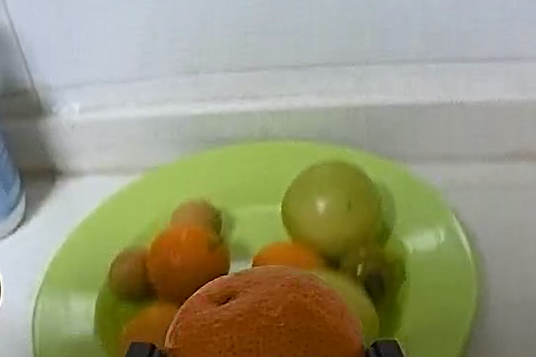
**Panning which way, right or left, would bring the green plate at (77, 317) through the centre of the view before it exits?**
Left

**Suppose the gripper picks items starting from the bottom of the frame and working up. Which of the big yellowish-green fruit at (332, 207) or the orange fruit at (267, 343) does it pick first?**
The orange fruit

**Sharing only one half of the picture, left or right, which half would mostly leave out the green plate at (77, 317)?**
Right

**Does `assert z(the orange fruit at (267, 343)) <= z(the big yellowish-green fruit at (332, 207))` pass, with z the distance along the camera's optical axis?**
Yes

